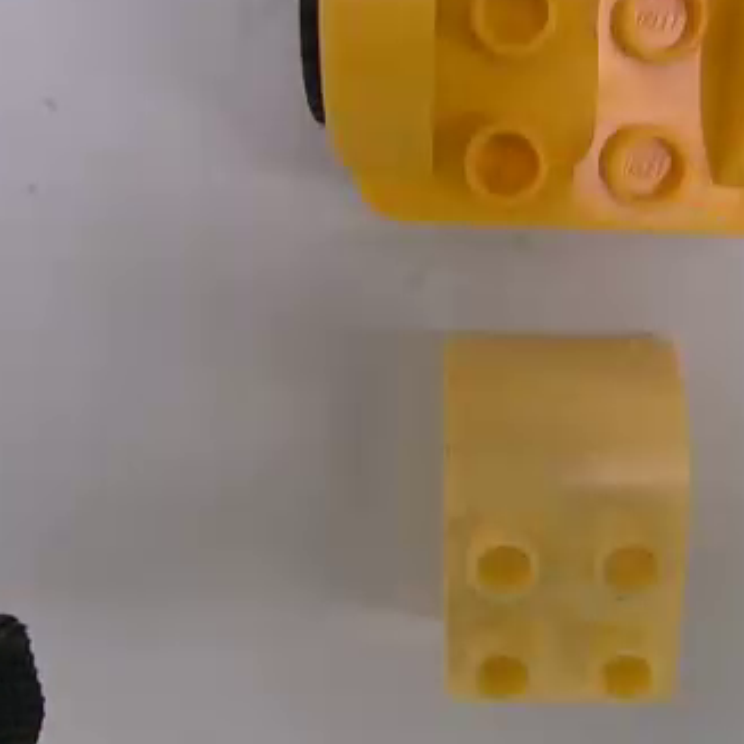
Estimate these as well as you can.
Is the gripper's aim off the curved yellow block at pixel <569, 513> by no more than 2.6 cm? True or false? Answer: true
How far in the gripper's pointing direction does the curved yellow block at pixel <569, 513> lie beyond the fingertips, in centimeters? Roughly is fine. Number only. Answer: 2
